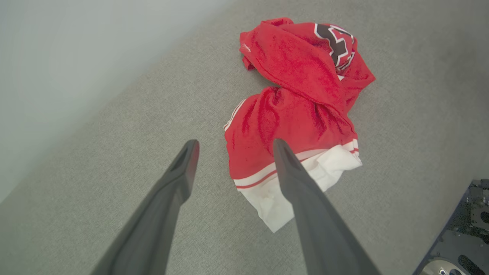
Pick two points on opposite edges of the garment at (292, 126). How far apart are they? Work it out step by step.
Real size ~ 16.3 cm
Opposite edges: (231, 116), (356, 137)
Apparent size = sqrt((356 - 231)**2 + (137 - 116)**2) = 127 px
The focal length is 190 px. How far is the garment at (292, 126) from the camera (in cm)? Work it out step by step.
Distance = focal length * real size / apparent size = 190 * 16.3 / 127 = 24.4 cm
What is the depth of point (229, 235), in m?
0.23
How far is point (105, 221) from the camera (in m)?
0.26
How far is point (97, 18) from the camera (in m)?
0.39
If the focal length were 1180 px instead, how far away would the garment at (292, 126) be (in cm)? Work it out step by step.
Distance = focal length * real size / apparent size = 1180 * 16.3 / 127 = 151.4 cm
